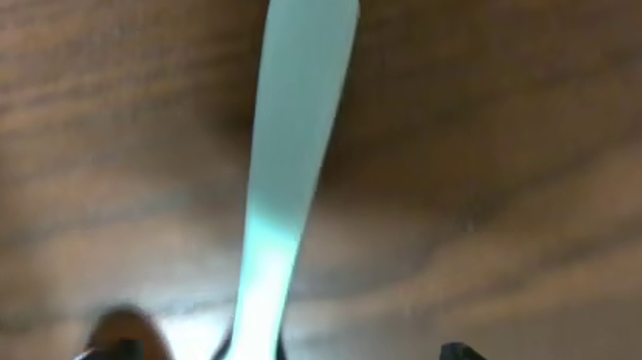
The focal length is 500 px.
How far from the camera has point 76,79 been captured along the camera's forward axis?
0.13 metres

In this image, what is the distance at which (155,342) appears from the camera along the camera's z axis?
0.14 m

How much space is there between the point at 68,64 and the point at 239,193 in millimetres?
57

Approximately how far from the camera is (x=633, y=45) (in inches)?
5.38

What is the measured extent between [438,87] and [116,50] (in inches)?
3.37

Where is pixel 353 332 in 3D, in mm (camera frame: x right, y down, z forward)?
(9, 44, 142)

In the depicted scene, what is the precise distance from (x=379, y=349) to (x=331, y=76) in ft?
0.26

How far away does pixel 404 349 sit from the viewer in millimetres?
143

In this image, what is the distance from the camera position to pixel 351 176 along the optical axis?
0.14m

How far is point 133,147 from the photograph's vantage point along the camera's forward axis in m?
0.13

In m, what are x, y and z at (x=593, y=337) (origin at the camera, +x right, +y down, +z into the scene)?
(0.077, 0.045, 0.146)

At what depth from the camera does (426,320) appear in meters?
0.14

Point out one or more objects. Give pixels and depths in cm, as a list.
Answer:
- fork (279, 198): 13.6 cm

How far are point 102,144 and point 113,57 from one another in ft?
0.08

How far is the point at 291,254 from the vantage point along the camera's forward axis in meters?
0.14
